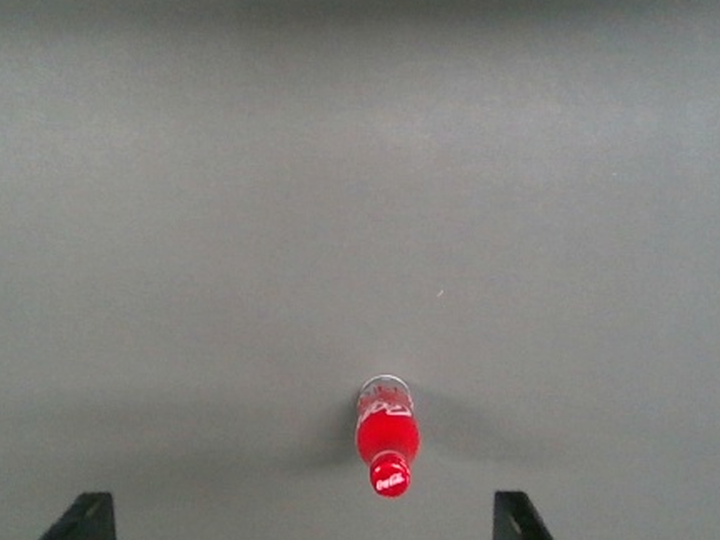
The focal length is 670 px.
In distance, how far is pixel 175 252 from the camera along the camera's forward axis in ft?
2.030

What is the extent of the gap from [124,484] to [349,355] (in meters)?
0.262

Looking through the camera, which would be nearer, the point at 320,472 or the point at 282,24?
the point at 282,24

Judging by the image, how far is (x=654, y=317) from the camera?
0.631 m

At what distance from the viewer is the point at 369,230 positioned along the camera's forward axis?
62.0 centimetres

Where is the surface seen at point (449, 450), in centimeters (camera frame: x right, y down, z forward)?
(8.7, 17.7, 64.8)

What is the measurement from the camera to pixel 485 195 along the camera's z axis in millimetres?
616

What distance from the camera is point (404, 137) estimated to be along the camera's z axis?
0.609 metres

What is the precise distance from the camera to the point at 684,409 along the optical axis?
645mm

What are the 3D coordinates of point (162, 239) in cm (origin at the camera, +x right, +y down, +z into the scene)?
(-18.6, -2.9, 61.7)

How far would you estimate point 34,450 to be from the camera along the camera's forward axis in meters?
0.647

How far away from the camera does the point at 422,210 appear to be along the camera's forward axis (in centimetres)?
61.8

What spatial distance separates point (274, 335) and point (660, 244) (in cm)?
36.9

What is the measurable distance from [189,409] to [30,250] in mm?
212

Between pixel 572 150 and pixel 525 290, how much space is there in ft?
0.442

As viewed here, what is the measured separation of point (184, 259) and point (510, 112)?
0.331m

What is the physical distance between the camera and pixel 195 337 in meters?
0.630

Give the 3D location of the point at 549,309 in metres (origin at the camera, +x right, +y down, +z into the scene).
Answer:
(0.178, 0.037, 0.629)

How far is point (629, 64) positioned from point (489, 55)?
12.4 cm
